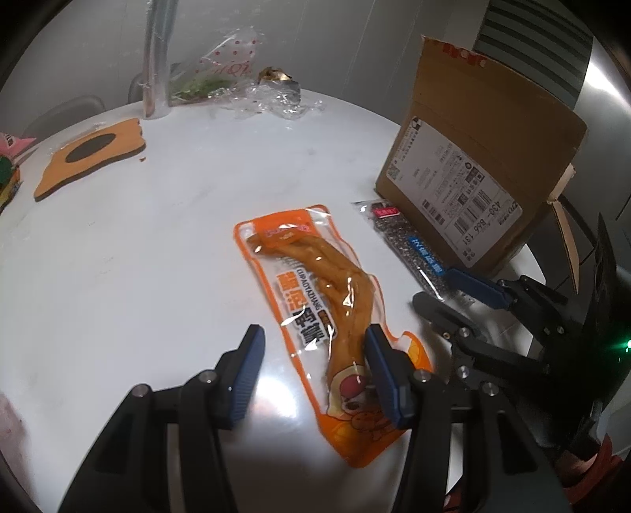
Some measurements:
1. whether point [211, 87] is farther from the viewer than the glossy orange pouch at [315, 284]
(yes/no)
Yes.
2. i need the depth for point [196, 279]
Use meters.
0.142 m.
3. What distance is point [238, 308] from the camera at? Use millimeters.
137 mm.
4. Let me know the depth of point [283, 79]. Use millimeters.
394 mm.
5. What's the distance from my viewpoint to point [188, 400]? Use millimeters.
62 mm.
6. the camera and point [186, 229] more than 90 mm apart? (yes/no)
Yes.
